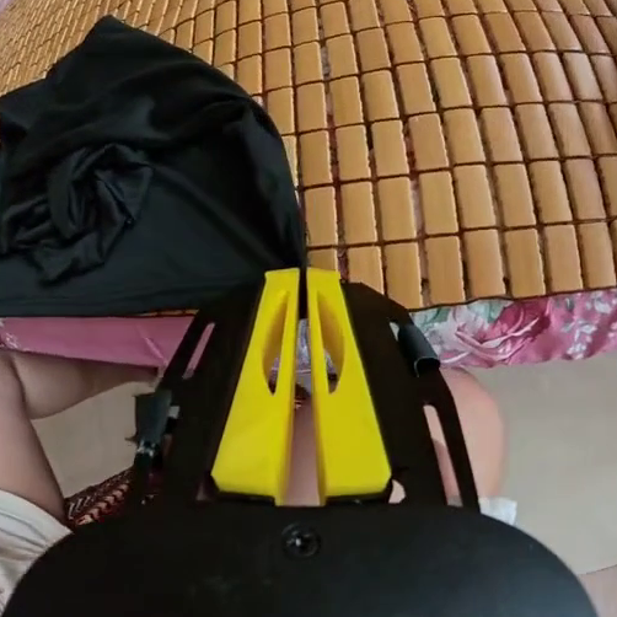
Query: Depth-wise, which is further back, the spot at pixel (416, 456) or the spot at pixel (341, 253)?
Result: The spot at pixel (341, 253)
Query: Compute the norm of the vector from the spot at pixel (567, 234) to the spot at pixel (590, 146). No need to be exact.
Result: 0.06m
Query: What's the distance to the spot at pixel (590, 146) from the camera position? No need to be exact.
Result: 0.14m
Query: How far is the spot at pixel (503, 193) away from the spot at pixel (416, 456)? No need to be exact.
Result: 0.15m
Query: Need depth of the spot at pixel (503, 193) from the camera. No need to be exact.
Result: 0.16m
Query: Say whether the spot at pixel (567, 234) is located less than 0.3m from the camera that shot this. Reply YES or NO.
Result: YES
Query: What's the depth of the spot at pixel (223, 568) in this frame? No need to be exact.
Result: 0.04m
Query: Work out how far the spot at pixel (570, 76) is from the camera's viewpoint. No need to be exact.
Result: 0.14m
